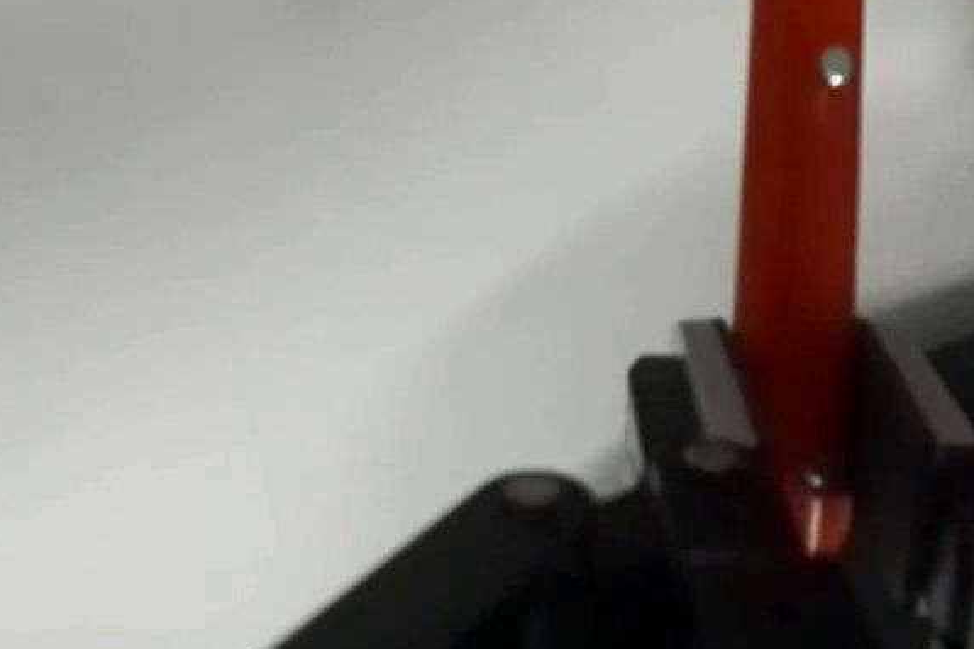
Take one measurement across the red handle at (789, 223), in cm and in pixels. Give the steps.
Real size ≈ 1.5 cm
Opposite edges: (739, 223), (856, 225)
Size in pixels = √((856 - 739)² + (225 - 223)²) = 117 px
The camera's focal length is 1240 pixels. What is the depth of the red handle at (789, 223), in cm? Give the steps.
Distance = focal length × real size / size in pixels = 1240 × 1.5 / 117 = 15.9 cm
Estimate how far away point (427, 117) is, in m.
0.296
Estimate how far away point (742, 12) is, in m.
0.300
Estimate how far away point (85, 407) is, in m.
0.318
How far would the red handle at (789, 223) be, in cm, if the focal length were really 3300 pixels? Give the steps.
Distance = focal length × real size / size in pixels = 3300 × 1.5 / 117 = 42.3 cm
